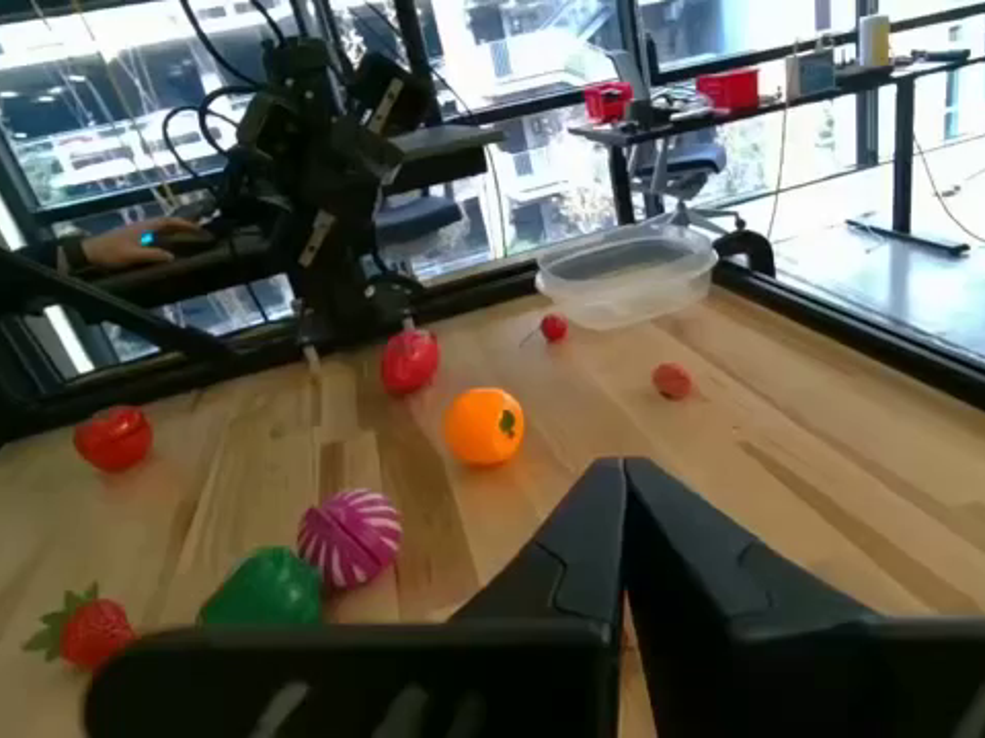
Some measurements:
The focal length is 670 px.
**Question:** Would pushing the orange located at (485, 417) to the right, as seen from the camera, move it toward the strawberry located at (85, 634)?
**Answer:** No.

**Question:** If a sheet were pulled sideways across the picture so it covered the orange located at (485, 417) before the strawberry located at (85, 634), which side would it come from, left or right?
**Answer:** Right.

